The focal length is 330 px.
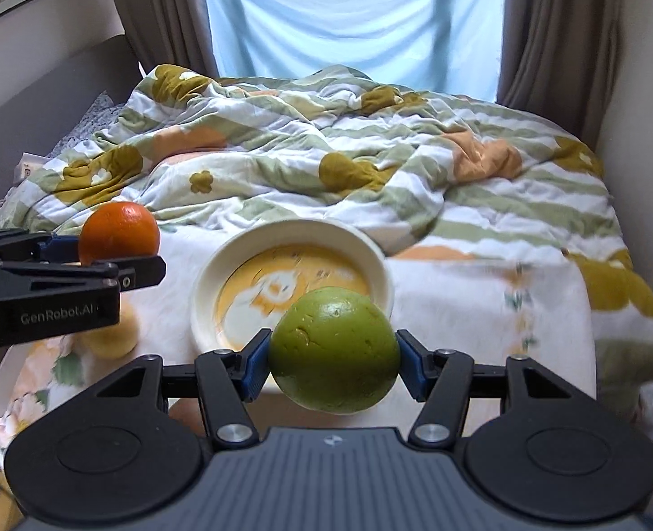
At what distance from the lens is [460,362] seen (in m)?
0.09

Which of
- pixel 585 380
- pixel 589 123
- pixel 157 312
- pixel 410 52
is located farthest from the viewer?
pixel 410 52

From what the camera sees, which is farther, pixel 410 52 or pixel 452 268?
pixel 410 52

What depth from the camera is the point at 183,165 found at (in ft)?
2.55

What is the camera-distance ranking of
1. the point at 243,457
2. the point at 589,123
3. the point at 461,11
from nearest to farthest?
the point at 243,457 → the point at 589,123 → the point at 461,11

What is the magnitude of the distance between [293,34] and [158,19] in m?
0.62

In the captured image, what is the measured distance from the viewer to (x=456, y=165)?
706mm

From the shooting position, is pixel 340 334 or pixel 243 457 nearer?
pixel 243 457

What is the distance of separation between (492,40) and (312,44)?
763 millimetres

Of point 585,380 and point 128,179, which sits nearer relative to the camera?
point 585,380

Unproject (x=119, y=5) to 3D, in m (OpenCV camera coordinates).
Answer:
(-0.991, -1.213, 0.983)

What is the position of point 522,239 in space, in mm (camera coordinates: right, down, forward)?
(373, -47, 560)

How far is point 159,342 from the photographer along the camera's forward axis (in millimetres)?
314

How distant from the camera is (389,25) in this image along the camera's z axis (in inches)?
42.62

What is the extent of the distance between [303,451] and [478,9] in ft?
4.77

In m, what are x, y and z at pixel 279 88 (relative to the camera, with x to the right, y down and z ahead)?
(-0.172, -0.632, 1.080)

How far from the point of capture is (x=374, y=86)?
1066mm

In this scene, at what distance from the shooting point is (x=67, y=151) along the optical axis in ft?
2.77

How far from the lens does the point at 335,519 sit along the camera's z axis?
0.04 m

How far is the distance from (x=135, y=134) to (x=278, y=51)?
2.491 ft

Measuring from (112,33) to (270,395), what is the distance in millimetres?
1764

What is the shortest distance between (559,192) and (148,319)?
857 mm

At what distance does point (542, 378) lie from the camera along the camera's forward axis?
7.3cm
